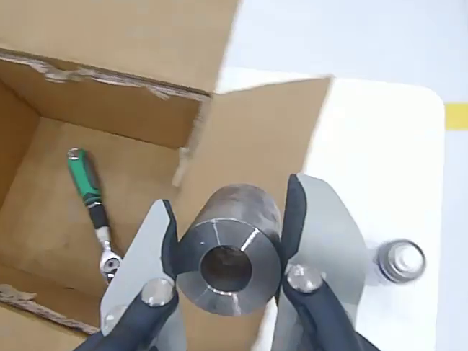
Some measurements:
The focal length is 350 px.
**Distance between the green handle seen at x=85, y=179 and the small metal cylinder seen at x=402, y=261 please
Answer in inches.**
15.6

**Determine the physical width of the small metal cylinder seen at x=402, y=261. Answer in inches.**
1.8

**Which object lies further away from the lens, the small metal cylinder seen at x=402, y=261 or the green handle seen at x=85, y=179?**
green handle

